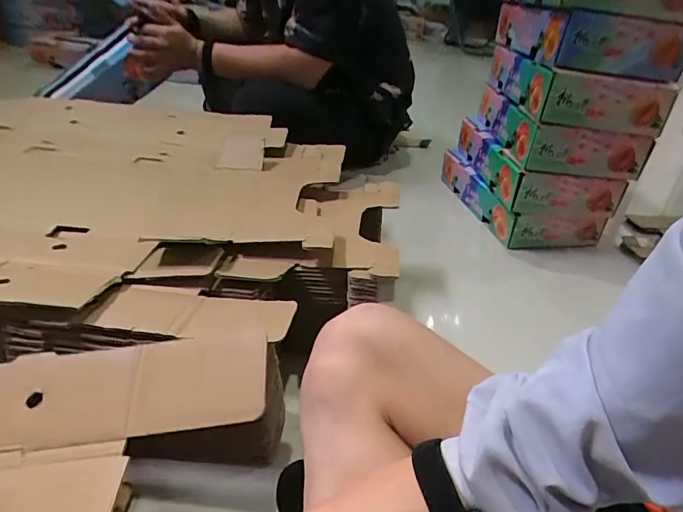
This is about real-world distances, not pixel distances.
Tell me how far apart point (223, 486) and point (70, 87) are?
3.047 feet

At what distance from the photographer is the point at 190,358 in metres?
0.42

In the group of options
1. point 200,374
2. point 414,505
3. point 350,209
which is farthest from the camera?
point 350,209

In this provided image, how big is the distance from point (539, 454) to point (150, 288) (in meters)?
0.43

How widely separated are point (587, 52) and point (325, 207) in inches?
21.67

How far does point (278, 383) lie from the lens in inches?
21.28

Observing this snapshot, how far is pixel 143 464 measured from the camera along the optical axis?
0.51 m

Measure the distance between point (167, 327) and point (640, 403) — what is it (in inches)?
15.38

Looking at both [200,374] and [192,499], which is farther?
[192,499]

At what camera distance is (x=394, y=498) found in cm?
29.4

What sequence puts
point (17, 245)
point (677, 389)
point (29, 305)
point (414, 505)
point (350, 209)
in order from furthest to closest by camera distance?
point (350, 209)
point (17, 245)
point (29, 305)
point (414, 505)
point (677, 389)

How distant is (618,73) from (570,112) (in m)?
0.10

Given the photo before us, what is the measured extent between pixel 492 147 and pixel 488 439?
96.9cm

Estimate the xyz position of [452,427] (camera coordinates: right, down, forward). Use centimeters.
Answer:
(8.4, 12.9, 34.1)

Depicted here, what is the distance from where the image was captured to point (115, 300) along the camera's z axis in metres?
0.49

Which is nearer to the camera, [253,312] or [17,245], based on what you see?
[253,312]

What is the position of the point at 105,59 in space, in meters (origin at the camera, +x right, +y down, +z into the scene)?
(-0.479, -0.403, 0.986)

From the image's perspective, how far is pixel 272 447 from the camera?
1.741 ft

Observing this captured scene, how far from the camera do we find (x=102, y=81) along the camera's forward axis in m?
1.04

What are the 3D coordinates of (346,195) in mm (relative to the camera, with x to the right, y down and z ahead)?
(10, -102, 783)

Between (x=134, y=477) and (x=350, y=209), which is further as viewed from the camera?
(x=350, y=209)

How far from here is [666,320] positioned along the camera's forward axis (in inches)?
8.86

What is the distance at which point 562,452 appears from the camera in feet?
0.81
